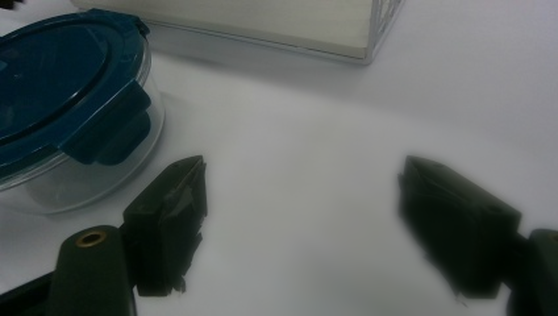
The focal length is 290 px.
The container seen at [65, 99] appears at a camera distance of 150 mm.
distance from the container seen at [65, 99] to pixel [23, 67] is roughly 57 mm
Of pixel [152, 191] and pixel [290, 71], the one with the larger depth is pixel [290, 71].
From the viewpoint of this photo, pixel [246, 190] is 184 mm away.
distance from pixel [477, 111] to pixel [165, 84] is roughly 248 mm
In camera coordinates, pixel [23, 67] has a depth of 175 mm.
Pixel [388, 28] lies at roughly 252 mm from the camera.
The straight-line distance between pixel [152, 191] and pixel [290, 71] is 190 mm.
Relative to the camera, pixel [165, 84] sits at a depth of 257 mm.
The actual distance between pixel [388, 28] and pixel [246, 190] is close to 193 mm.
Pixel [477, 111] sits 192 mm from the camera.
